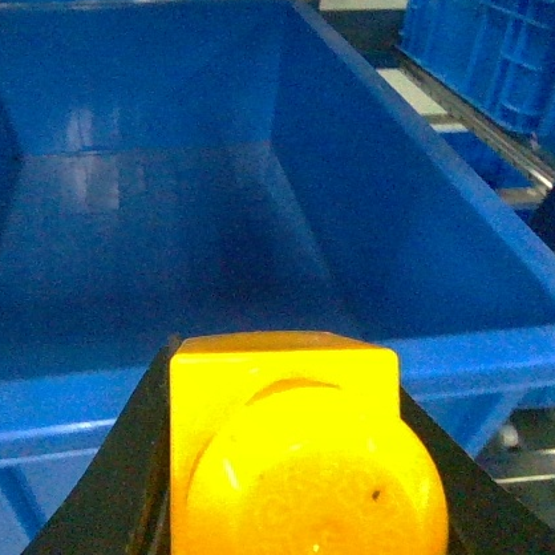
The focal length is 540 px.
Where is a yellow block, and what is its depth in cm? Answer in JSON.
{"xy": [298, 461], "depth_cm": 6.1}
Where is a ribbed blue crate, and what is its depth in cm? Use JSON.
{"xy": [493, 23], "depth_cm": 71.8}
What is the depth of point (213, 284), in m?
0.480
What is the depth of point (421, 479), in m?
0.060
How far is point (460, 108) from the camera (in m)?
0.844
